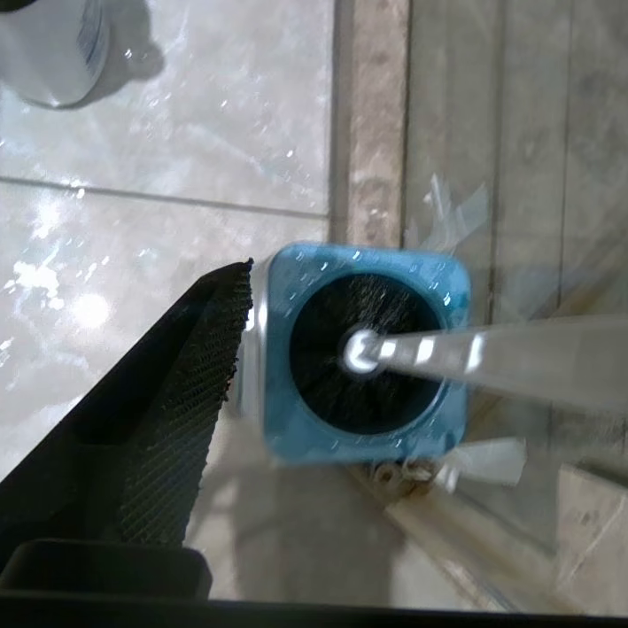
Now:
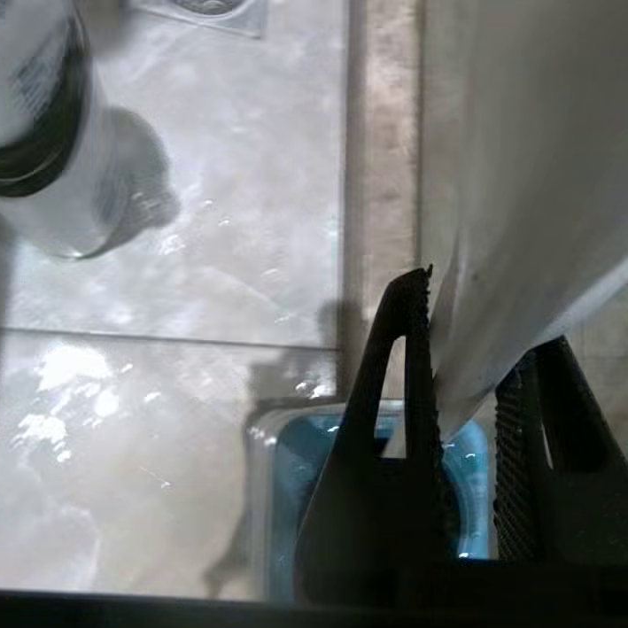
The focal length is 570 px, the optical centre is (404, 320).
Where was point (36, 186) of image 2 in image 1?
[18, 4]
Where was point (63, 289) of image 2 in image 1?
[47, 139]
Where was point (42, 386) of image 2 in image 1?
[33, 236]
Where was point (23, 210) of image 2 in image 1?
[6, 36]
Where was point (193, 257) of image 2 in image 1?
[180, 114]
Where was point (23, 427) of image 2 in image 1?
[15, 275]
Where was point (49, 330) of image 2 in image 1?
[35, 181]
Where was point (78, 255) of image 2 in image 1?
[61, 104]
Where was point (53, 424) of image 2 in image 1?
[45, 274]
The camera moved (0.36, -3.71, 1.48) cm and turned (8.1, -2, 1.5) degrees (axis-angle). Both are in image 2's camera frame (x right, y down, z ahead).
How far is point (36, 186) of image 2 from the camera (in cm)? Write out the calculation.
In image 1: (18, 4)
Lens distortion: too large to triangulate
Estimated depth ~ 25.3 cm
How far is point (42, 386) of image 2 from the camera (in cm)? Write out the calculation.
In image 1: (33, 236)
Lens distortion: small
With the camera's turn undone = (33, 236) rotated by (-8.1, 2, -1.5) degrees = (63, 327)
Parallax in y = 327 - 386 = -59 px
Pixels from centre = 327 - 320 = 7 px
Depth = (focal length * move down - pixels from centre * move ahead) / parallax = (570 * (-3.71) - 7 * 1.48) / (-59) = (-2114.7 - 10.36) / (-59) = -2125.06 / (-59) = 36.0 cm
